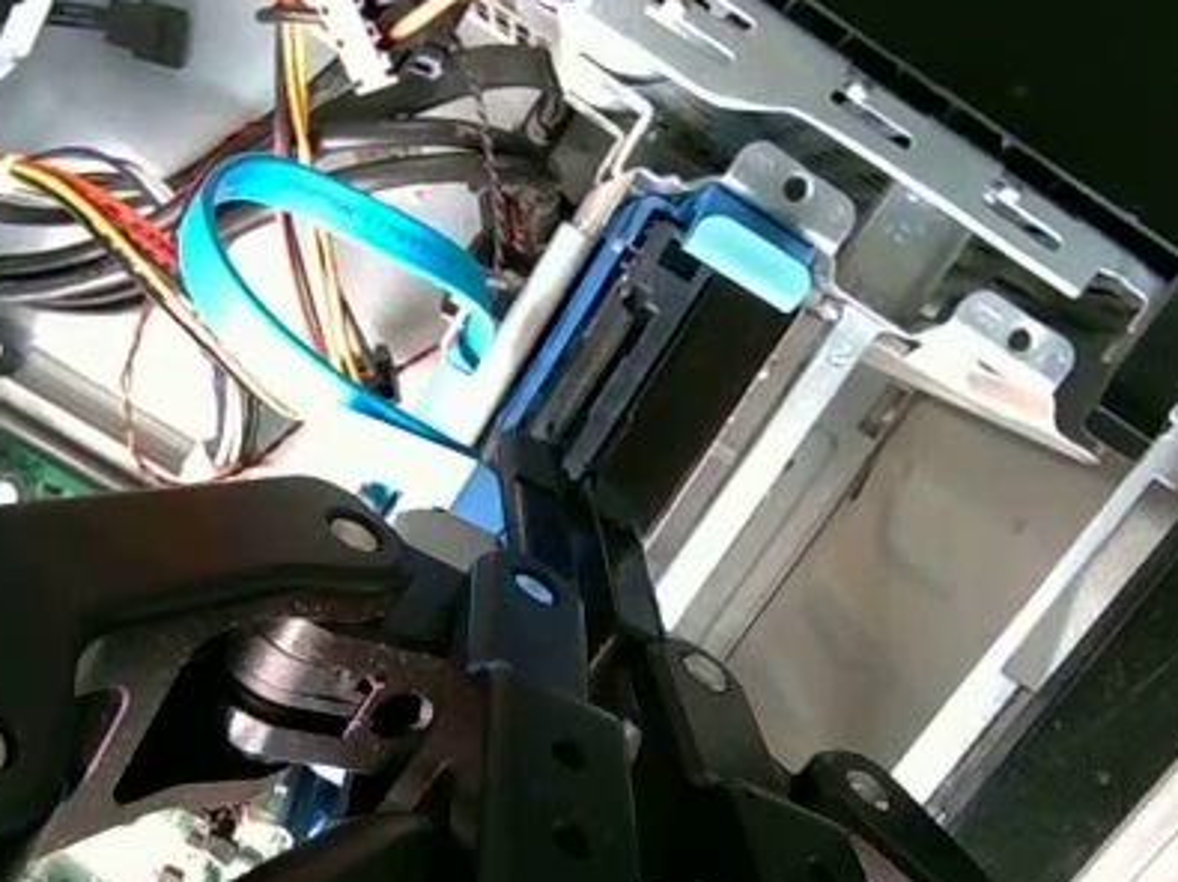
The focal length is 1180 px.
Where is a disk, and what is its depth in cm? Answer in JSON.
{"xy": [699, 311], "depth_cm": 16.1}
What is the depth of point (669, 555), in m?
0.17
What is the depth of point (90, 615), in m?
0.09
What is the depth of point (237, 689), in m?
0.11
